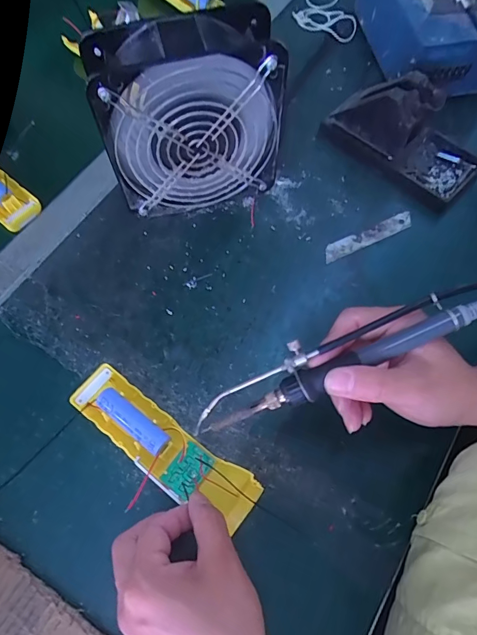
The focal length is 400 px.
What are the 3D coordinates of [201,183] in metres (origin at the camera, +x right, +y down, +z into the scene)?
(-0.035, -0.125, 0.382)

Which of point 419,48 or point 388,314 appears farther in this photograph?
point 419,48

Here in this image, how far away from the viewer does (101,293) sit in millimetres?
372

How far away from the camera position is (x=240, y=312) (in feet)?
1.21

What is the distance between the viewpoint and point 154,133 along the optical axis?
323 millimetres

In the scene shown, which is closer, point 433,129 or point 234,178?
point 234,178

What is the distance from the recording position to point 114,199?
1.372 ft

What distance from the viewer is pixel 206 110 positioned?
1.038ft

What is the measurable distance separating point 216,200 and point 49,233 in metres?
0.17

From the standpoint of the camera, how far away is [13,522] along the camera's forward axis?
289mm

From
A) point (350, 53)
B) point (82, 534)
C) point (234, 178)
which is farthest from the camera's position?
point (350, 53)

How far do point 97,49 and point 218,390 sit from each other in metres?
0.28

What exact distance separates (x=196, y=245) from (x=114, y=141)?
11.6cm

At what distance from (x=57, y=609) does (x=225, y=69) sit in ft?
1.28

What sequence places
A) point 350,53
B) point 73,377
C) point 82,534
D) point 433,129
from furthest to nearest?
point 350,53 → point 433,129 → point 73,377 → point 82,534

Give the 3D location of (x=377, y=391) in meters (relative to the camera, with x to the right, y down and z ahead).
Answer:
(0.083, 0.045, 0.240)

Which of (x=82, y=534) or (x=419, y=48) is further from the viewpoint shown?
(x=419, y=48)

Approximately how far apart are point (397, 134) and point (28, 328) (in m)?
0.40

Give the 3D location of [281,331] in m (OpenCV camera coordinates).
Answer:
(0.038, 0.013, 0.360)

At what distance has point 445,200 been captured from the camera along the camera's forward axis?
411 mm

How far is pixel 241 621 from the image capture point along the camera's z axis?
7.84 inches

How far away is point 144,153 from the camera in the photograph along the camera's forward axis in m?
0.34

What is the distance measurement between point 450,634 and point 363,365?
14.4 cm
